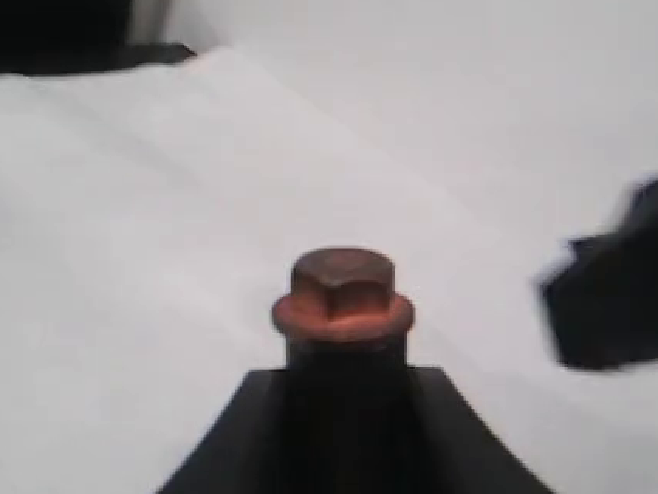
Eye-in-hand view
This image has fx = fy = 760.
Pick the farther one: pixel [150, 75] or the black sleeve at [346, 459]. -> pixel [150, 75]
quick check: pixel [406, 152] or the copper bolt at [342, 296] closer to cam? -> the copper bolt at [342, 296]
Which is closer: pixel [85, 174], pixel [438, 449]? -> pixel [438, 449]
